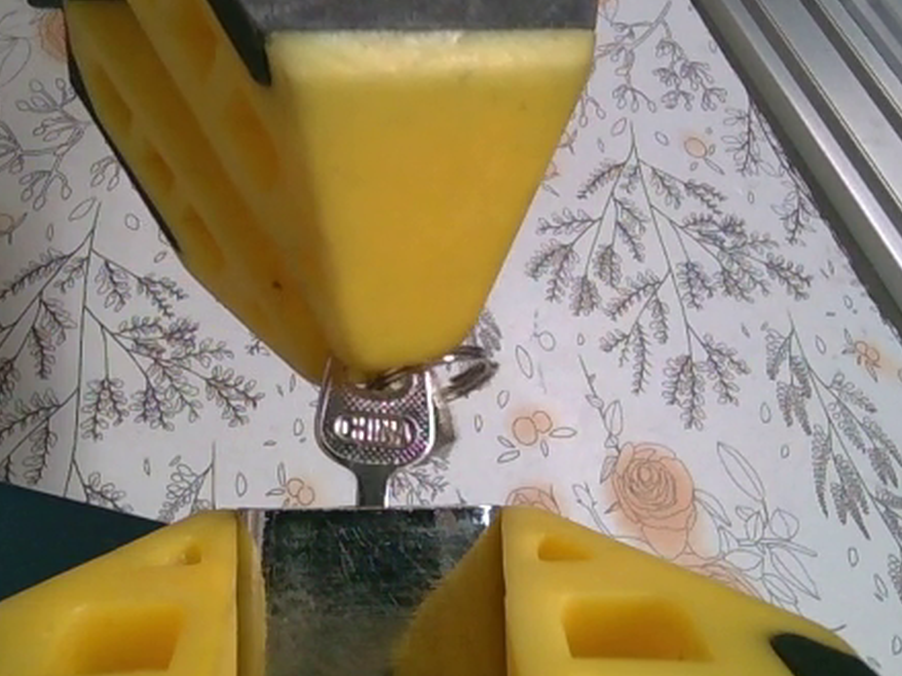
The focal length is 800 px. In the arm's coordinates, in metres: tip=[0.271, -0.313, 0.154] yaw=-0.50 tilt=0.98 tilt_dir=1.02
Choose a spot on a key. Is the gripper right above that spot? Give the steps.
Key: pixel (379, 428)
Spot straight below the gripper: (369, 553)
Gap right in the image ≈ 0.001 m
Gap up in the image ≈ 0.013 m
Image right, in the arm's axes = (cos(yaw), sin(yaw)) = (cos(-0.50), sin(-0.50)) = (0.878, -0.479)
Image up, in the arm's axes = (-sin(yaw), cos(yaw)) = (0.479, 0.878)
Move = gap right * image right + gap up * image up = 0.001 * (0.878, -0.479) + 0.013 * (0.479, 0.878) = (0.007, 0.011) m
Target = tip + move = (0.271, -0.313) + (0.007, 0.011) = (0.278, -0.302) m
Distance to move = sqrt(0.007^2 + 0.011^2) = 0.013 m
Lined up (within 0.02 m)? 0.013 < 0.02, so yes
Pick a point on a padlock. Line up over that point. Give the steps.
Padlock: pixel (358, 627)
Spot straight below the gripper: (369, 553)
Gap right in the image ≈ -0.002 m
Gap up in the image ≈ -0.009 m
Image right, in the arm's axes = (cos(yaw), sin(yaw)) = (cos(-0.50), sin(-0.50)) = (0.878, -0.479)
Image up, in the arm's axes = (-sin(yaw), cos(yaw)) = (0.479, 0.878)
Move = gap right * image right + gap up * image up = -0.002 * (0.878, -0.479) + (-0.009) * (0.479, 0.878) = (-0.006, -0.007) m
Target = tip + move = (0.271, -0.313) + (-0.006, -0.007) = (0.265, -0.320) m
Distance to move = sqrt((-0.006)^2 + (-0.007)^2) = 0.009 m
Already lined up (within 0.02 m)? 0.009 < 0.02, so yes
